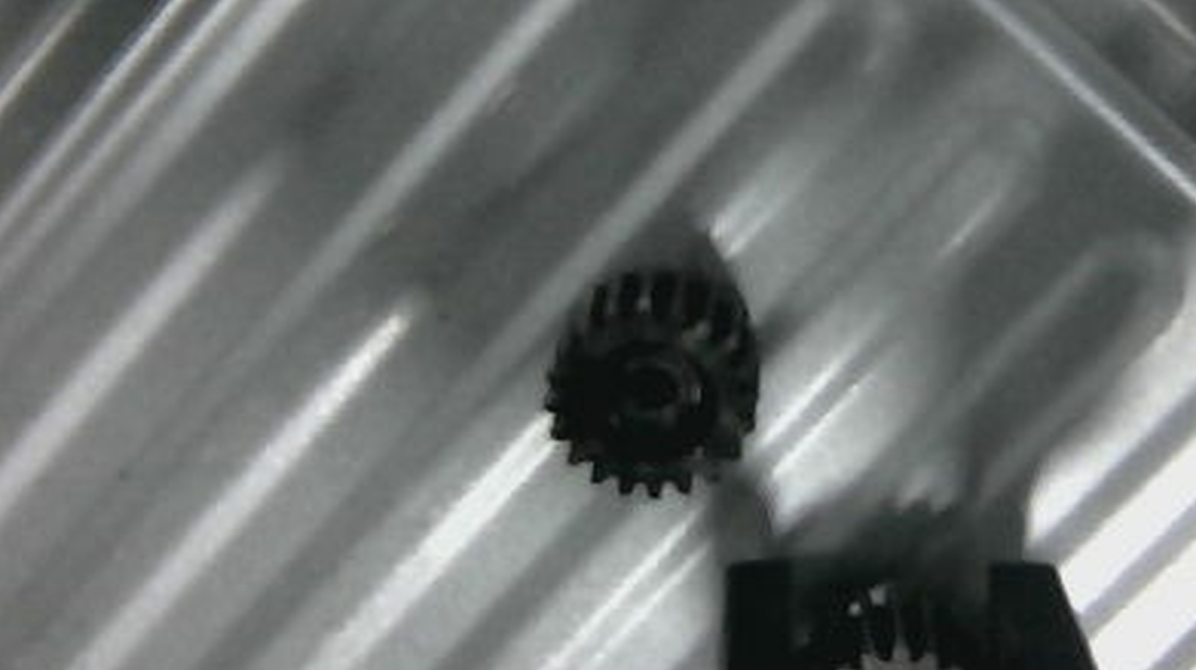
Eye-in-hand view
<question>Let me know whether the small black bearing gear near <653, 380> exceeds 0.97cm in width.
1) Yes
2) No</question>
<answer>1</answer>
